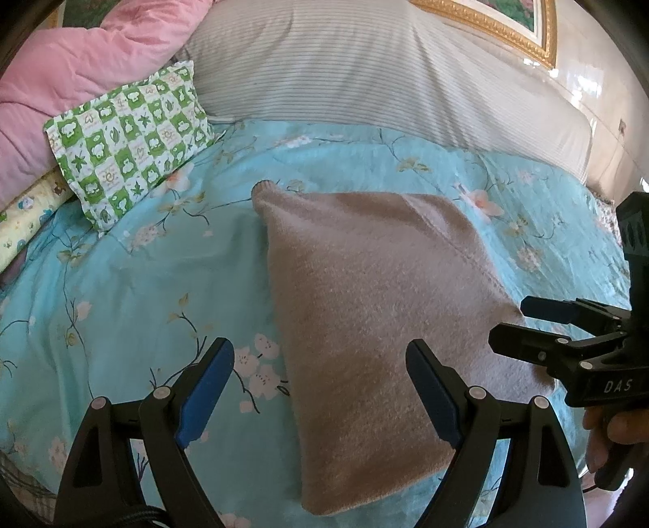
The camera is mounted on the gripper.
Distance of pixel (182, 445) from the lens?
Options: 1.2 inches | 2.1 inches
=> 2.1 inches
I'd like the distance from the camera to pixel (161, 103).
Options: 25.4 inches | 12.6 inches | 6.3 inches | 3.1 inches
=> 12.6 inches
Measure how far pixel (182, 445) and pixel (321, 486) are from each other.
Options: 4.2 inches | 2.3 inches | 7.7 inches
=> 4.2 inches
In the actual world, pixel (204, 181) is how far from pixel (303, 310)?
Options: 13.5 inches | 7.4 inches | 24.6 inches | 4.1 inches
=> 13.5 inches
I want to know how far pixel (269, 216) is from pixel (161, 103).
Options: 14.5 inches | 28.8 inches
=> 14.5 inches
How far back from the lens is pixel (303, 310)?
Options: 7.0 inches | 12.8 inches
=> 7.0 inches
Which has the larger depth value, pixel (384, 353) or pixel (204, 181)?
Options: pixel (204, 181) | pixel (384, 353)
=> pixel (204, 181)
